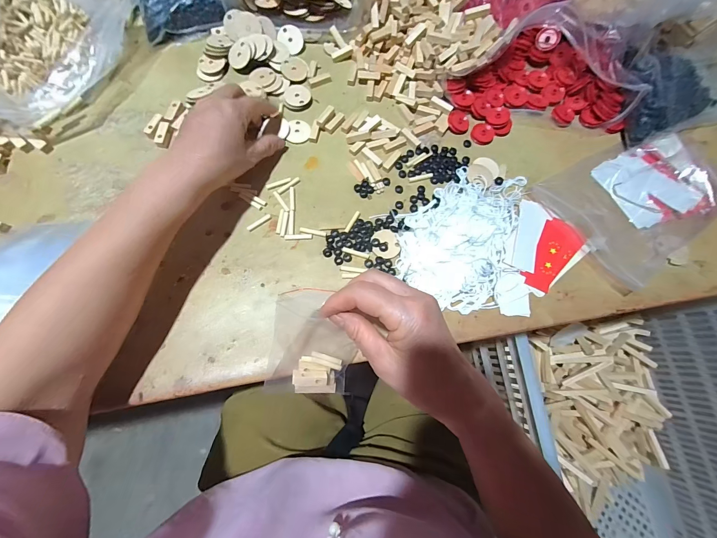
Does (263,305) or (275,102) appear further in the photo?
(275,102)

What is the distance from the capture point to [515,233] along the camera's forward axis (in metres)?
0.35

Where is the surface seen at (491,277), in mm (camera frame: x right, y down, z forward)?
(144, 9, 335)

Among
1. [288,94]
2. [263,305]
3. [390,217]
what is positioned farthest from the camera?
[288,94]

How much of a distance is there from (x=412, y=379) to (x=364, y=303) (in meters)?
0.06

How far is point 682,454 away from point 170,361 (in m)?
0.87

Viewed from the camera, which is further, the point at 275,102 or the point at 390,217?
the point at 275,102

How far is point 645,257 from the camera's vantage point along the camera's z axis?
13.42 inches

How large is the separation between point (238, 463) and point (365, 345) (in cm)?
27.5

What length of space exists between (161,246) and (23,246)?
194 millimetres

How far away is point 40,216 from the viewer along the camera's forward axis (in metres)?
0.34

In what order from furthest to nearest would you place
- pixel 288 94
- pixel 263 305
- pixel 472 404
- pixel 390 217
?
pixel 288 94
pixel 390 217
pixel 263 305
pixel 472 404

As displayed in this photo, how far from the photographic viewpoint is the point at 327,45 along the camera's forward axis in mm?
431

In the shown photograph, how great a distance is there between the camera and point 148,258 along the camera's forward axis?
26.5cm

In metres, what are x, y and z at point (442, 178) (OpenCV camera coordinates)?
(0.103, -0.111, 0.379)

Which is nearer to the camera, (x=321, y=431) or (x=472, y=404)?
(x=472, y=404)

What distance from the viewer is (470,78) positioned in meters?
0.41

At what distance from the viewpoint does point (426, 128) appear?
1.291 ft

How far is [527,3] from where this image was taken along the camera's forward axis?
1.319 ft

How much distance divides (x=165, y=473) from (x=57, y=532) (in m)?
0.91

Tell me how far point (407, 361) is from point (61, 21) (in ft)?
1.97

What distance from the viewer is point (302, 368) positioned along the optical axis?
0.964ft

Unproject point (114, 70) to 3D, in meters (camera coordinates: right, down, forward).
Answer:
(-0.314, -0.256, 0.398)
